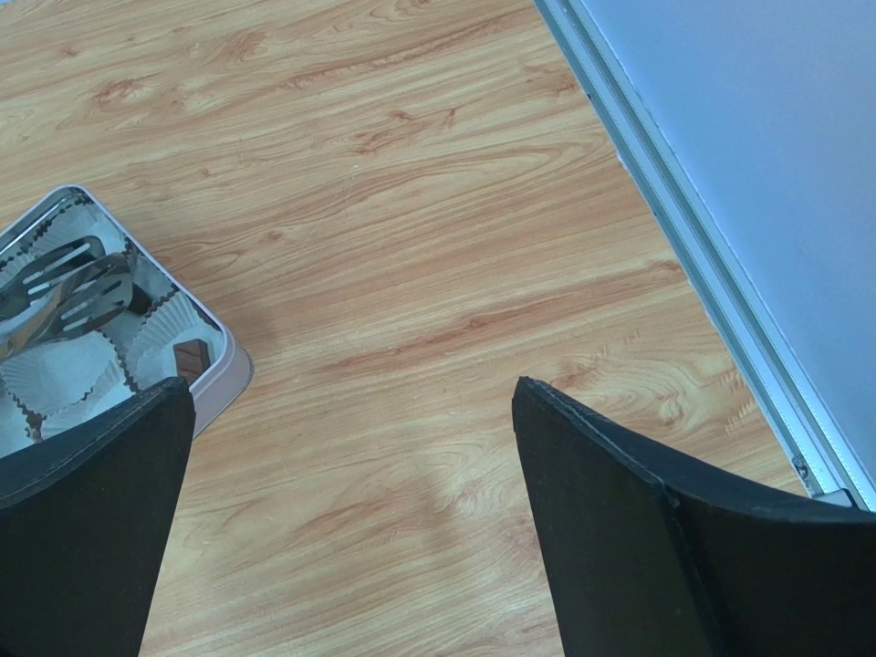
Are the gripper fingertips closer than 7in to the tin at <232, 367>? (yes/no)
No.
